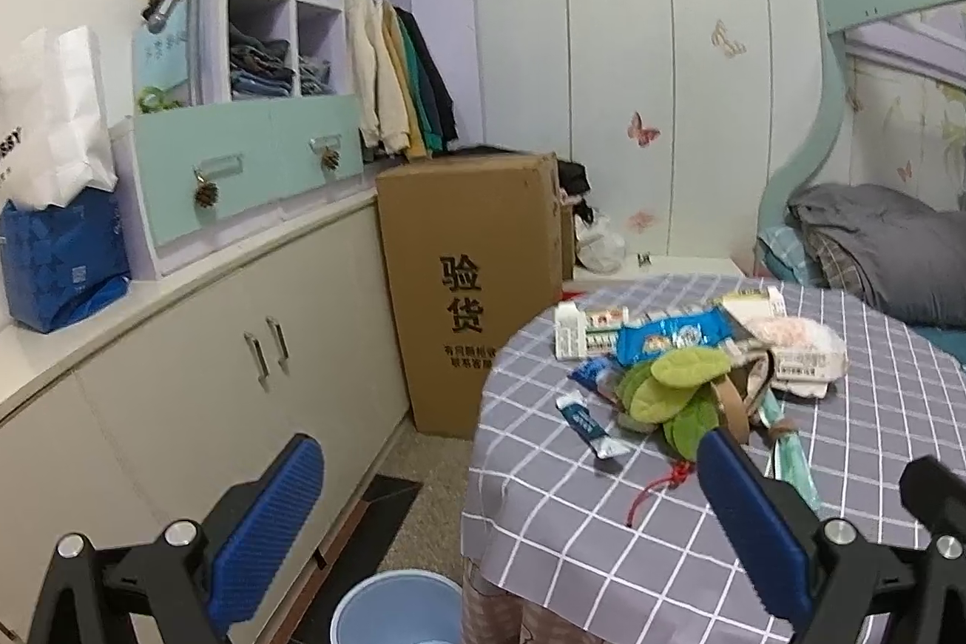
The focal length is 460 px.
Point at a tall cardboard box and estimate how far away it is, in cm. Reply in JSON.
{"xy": [469, 231], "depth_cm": 112.9}
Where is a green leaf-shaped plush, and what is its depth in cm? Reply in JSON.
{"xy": [683, 368], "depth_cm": 30.8}
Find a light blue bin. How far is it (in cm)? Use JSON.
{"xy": [395, 628], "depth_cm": 69.9}
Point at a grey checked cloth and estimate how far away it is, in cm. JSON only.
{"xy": [666, 591], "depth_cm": 20.7}
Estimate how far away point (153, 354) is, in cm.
52.5
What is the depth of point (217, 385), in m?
0.658
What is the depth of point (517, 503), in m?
0.288
